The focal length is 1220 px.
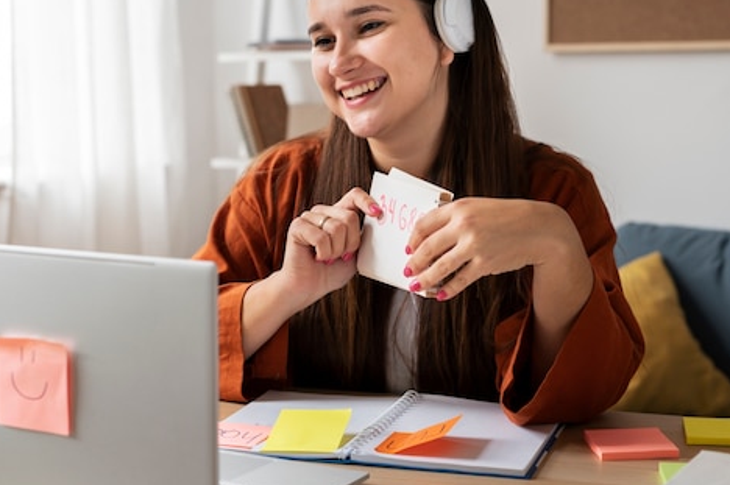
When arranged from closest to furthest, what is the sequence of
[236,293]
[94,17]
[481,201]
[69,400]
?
[69,400], [481,201], [236,293], [94,17]

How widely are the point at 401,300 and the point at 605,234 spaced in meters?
0.29

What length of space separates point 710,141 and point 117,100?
1.45m

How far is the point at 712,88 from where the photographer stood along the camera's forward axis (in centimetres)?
296

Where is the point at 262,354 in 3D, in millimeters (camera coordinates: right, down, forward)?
(-133, 146, 1600)

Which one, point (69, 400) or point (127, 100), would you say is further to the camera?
point (127, 100)

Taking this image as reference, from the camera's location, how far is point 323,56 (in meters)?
1.62

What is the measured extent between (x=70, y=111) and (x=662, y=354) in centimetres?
145

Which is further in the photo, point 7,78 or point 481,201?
point 7,78

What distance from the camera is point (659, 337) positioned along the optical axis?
105 inches

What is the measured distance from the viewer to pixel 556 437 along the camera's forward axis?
4.50ft

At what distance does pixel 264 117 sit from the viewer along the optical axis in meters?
3.11

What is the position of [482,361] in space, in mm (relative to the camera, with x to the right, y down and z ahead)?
(156, 157, 1621)

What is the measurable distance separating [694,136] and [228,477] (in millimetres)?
2075

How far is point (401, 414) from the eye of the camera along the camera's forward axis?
4.73ft

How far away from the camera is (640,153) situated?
3.06 meters

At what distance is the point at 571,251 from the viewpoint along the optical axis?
1.38m

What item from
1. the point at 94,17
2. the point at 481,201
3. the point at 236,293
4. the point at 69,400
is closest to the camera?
the point at 69,400

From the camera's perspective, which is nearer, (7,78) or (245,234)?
(245,234)

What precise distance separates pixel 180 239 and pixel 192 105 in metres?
0.47

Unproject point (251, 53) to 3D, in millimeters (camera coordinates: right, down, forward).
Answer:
(-299, -498, 3221)

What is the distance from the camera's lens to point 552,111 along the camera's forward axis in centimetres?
315

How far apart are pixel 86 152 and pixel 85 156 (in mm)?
14
